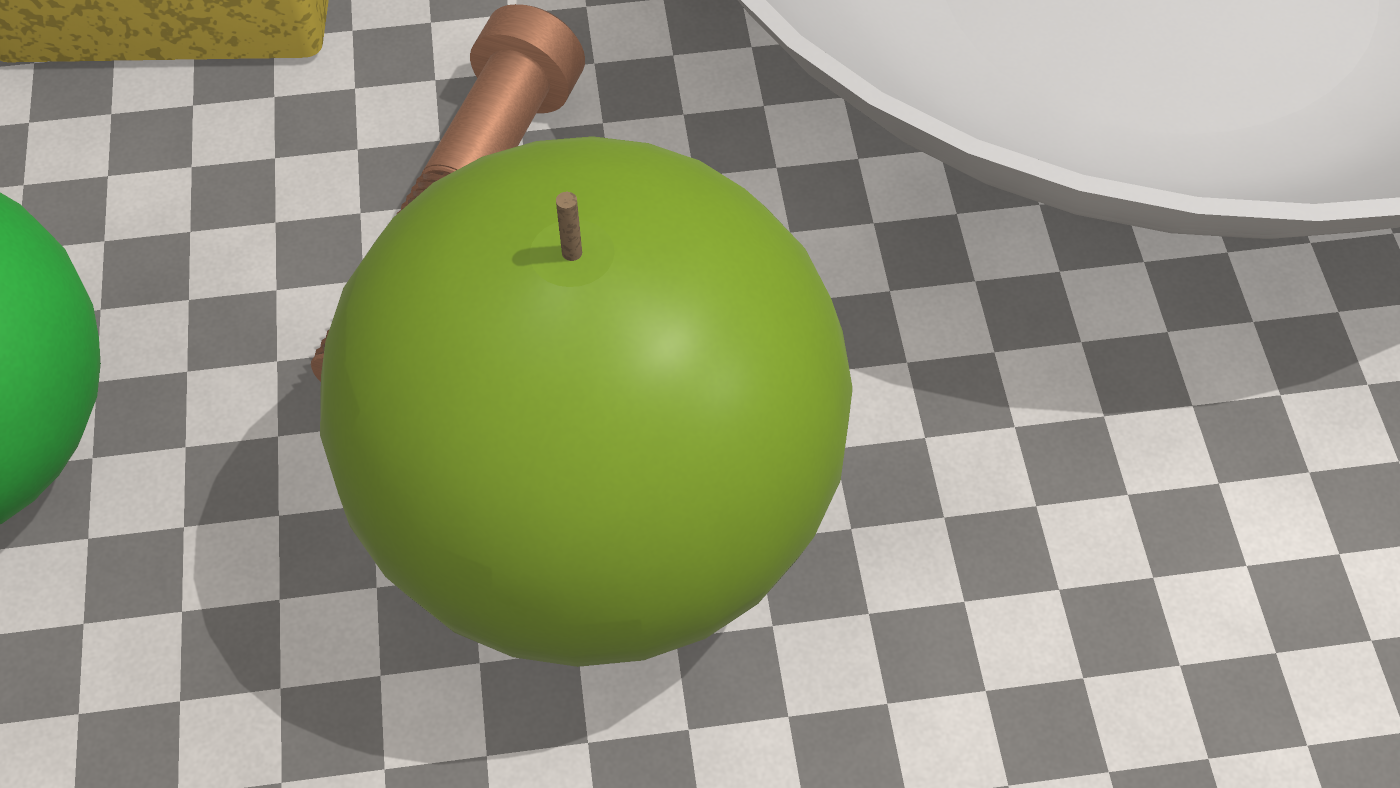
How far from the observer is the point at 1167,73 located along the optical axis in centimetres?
32.0

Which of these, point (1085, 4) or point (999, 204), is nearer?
point (999, 204)

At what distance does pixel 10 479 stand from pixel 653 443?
0.10m

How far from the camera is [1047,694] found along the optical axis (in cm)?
26.0

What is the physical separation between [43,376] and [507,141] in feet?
0.29

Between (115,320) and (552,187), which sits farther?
(115,320)

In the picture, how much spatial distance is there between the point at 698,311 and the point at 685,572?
0.106 ft

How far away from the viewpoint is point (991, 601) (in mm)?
269

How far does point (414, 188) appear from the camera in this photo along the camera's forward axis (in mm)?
297

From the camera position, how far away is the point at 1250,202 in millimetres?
249

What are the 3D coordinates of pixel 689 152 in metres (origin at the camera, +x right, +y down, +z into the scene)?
(-0.002, -0.042, 0.316)

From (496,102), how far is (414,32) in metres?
0.04

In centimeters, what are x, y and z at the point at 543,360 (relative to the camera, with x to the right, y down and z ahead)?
(-1.9, -0.4, 21.5)

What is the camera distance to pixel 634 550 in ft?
0.72

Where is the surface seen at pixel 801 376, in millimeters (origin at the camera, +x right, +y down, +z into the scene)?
(13, -2, 226)

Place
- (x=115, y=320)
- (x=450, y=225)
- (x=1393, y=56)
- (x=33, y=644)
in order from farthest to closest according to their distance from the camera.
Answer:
(x=1393, y=56) > (x=115, y=320) > (x=33, y=644) > (x=450, y=225)

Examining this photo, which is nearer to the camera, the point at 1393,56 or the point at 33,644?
the point at 33,644

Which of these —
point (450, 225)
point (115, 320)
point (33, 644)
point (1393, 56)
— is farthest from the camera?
point (1393, 56)

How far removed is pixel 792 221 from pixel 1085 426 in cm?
6.1

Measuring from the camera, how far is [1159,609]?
268mm

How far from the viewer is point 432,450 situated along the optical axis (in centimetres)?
21.8

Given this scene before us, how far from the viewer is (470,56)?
31.5 centimetres

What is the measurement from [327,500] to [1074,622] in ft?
0.38
